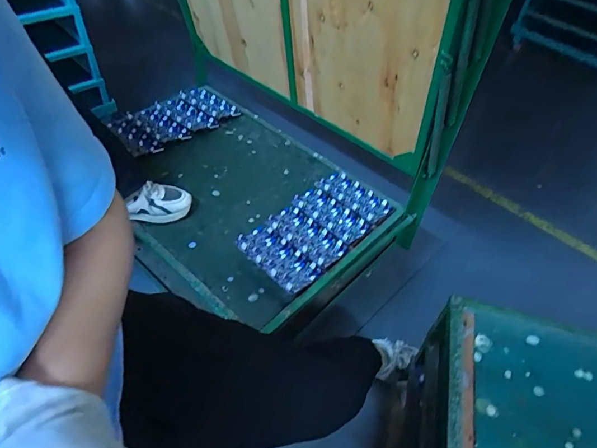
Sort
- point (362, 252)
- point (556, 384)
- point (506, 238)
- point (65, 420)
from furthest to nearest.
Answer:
1. point (506, 238)
2. point (362, 252)
3. point (556, 384)
4. point (65, 420)

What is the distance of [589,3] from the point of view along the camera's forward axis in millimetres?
2020

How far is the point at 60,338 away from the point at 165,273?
0.711 metres

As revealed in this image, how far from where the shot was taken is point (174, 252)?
97.5 centimetres

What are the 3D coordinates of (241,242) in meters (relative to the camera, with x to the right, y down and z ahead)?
(-0.133, 0.043, 0.944)

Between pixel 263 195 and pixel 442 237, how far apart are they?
2.371 ft

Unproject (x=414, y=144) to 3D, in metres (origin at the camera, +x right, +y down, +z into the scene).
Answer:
(0.283, -0.193, 0.967)

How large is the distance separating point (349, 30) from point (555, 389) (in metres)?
0.780

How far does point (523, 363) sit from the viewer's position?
1.946ft

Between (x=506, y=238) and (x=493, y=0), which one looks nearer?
(x=493, y=0)

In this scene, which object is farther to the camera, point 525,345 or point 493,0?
point 493,0

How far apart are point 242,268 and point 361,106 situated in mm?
502

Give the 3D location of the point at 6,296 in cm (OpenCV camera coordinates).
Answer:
(-15.1, 3.8, 21.3)

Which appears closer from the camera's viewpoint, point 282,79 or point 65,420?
point 65,420

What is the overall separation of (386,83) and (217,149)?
569 millimetres

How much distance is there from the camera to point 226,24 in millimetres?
1169

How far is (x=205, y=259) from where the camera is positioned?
38.51 inches

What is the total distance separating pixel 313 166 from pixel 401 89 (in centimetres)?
43.2

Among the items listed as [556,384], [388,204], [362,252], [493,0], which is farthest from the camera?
[388,204]

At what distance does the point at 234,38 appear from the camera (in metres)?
1.194

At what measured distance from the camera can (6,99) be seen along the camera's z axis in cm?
19.6

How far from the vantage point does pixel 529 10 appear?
2.323m

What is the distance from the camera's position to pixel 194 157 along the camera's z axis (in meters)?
1.226
